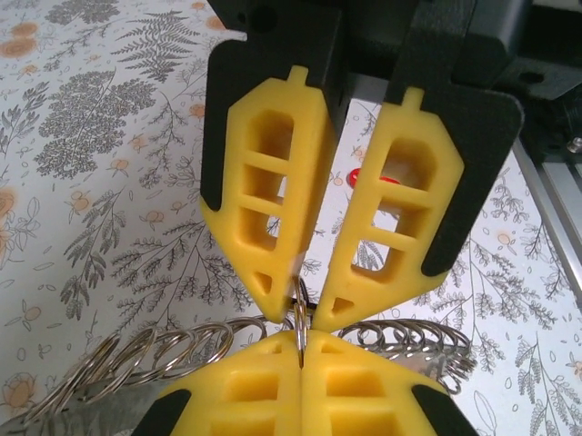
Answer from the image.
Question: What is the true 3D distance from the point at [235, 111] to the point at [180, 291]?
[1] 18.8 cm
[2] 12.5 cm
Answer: [1]

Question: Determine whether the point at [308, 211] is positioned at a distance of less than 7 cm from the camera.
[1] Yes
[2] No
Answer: [2]

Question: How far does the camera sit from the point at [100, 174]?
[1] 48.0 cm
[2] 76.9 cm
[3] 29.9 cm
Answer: [3]

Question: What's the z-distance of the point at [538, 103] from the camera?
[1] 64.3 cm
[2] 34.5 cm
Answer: [2]

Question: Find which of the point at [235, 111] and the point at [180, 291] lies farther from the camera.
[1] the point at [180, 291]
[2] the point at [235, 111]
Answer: [1]

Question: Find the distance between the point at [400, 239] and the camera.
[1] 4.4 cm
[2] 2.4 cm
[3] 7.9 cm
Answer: [3]

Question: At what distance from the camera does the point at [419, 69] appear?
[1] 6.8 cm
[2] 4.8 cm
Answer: [1]

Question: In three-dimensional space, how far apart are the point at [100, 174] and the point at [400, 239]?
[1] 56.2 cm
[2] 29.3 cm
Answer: [2]

